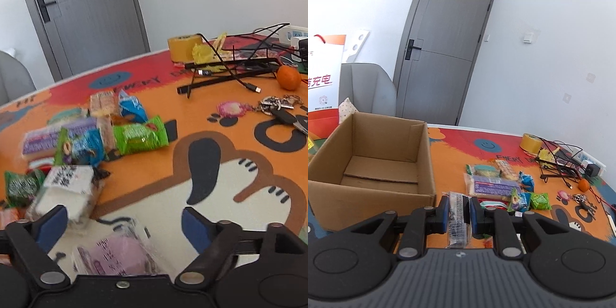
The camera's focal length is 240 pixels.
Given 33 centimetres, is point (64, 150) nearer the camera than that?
Yep
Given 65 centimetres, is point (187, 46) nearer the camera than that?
Yep
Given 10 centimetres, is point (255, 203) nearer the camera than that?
Nope
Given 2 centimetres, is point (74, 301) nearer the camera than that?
Nope
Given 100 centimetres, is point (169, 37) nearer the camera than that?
Nope
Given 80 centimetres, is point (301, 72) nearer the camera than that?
Yep
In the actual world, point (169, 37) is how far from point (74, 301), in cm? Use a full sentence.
A string stretched from point (169, 37) to point (74, 301) would measure 165.5 centimetres.
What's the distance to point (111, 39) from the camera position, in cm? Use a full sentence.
In this image, the depth of point (111, 39) is roughly 180.8 centimetres.
